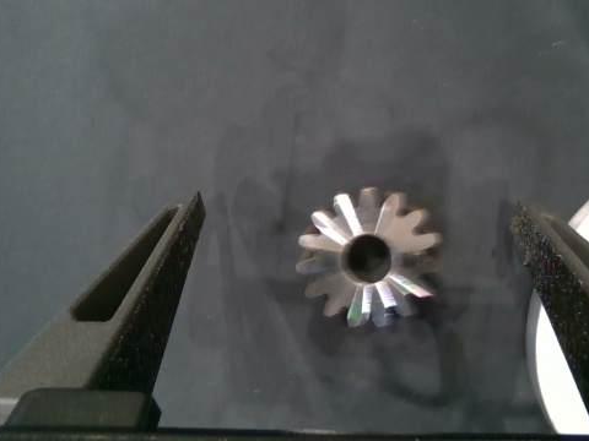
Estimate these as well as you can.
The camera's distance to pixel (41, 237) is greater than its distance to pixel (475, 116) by 0.025 meters.
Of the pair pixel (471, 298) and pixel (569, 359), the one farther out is pixel (471, 298).
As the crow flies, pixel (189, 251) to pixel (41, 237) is 0.076 meters.
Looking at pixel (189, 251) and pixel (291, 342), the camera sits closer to pixel (189, 251).
